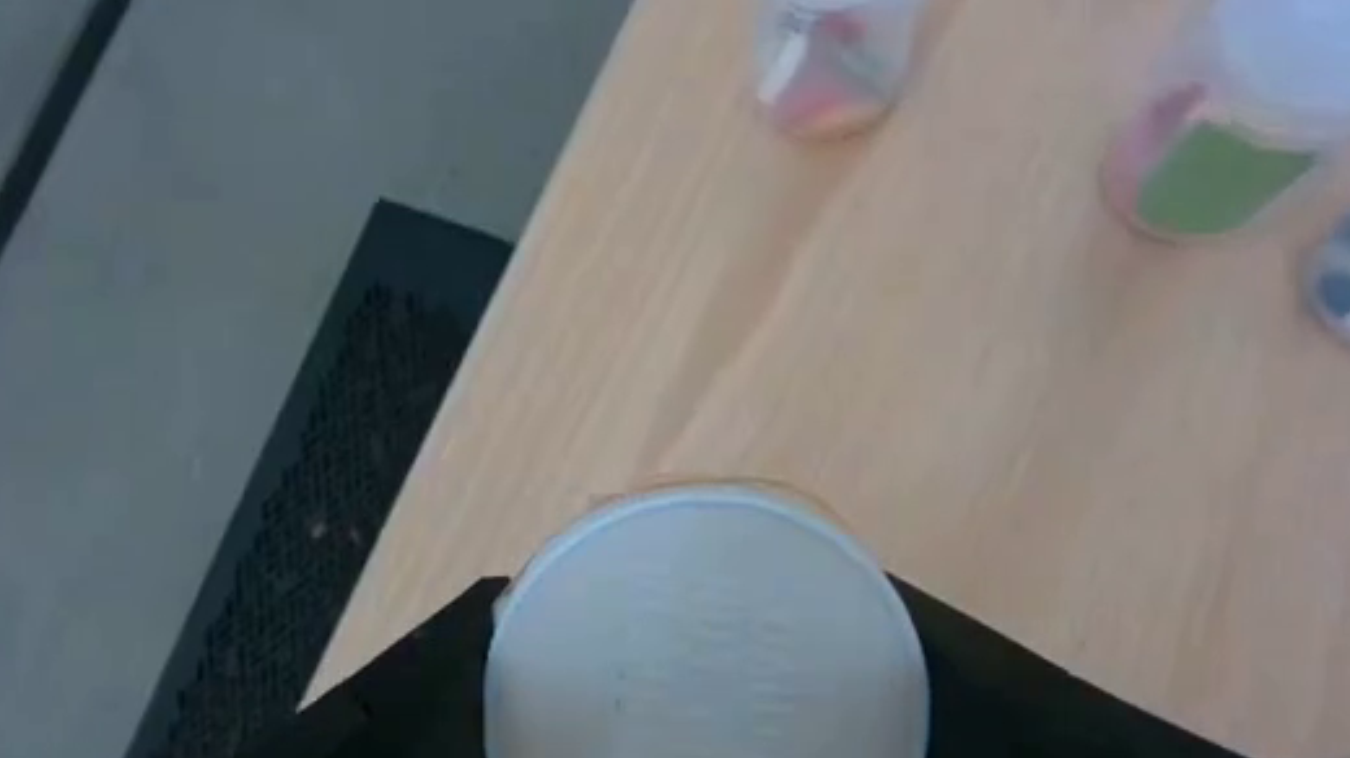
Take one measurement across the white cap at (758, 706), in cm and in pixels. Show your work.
Actual size ≈ 4.4 cm
Opposite edges: (484, 706), (928, 706)
Size in the image = 928 - 484 = 444 px
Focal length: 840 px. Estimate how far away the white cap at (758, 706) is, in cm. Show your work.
Distance from the camera = focal length · actual size / size in the image = 840 · 4.4 / 444 = 8.3 cm
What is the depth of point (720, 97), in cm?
19.5
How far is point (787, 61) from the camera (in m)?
0.18
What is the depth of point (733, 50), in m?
0.20
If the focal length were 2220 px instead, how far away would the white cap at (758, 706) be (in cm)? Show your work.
Distance from the camera = focal length · actual size / size in the image = 2220 · 4.4 / 444 = 22.0 cm
